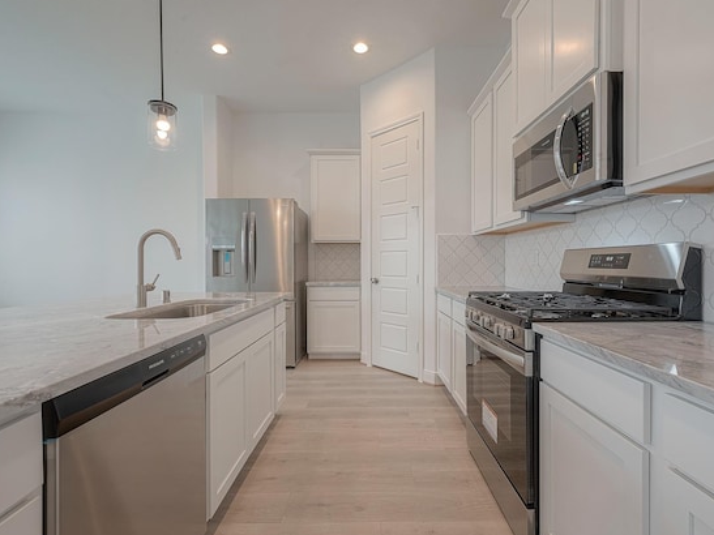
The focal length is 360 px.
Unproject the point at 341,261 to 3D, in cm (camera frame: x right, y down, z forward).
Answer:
(-20, -8, 474)

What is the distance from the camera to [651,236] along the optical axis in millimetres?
1419

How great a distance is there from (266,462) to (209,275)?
2.51 m

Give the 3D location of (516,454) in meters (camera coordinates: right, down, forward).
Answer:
(0.63, 0.73, 1.36)

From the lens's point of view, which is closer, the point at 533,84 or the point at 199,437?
the point at 199,437

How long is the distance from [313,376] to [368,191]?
6.68 ft

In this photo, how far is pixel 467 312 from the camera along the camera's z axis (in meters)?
1.95

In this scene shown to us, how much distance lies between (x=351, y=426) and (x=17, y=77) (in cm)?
517

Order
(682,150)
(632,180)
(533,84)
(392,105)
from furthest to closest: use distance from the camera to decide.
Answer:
(392,105) > (533,84) > (632,180) > (682,150)

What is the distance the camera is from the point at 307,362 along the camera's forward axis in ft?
13.7

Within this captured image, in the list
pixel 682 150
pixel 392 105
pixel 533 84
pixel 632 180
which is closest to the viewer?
pixel 682 150

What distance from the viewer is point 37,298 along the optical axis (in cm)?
511

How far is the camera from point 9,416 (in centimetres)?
62

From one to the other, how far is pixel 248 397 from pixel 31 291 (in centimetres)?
502

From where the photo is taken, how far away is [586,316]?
121cm

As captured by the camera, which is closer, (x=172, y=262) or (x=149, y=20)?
(x=149, y=20)

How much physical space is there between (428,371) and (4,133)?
6321mm

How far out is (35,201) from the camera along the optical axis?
16.5 ft

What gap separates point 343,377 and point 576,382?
2.73m

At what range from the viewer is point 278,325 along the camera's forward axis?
2.50m

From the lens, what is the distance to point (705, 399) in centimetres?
59

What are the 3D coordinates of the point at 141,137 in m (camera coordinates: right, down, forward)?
(-2.91, -1.76, 4.99)

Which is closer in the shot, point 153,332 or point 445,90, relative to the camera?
point 153,332
